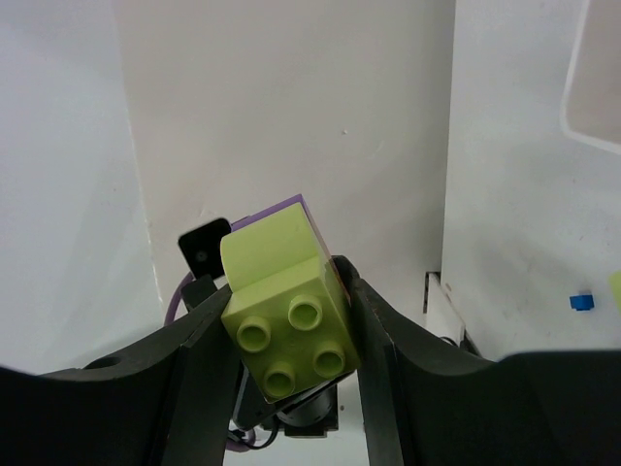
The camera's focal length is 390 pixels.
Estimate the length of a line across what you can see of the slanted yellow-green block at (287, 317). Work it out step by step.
Physical size ≈ 5.6 cm
Endpoints: (246, 226), (318, 384)
Apparent size = sqrt((318 - 246)^2 + (384 - 226)^2) = 174 px
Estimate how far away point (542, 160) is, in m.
0.340
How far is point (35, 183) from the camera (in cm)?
70.9
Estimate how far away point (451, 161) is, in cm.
60.2
